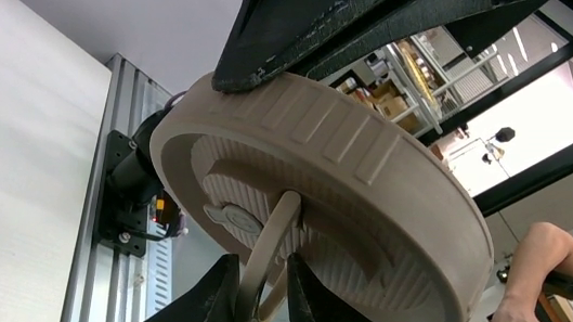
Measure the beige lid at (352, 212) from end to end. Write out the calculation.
Real size: about 9.3 cm
Opposite edges: (169, 115), (484, 282)
Size in the image = sqrt((484 - 169)^2 + (282 - 115)^2) = 357 px
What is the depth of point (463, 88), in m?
4.954
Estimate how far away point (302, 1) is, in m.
0.105
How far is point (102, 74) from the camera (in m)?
0.683
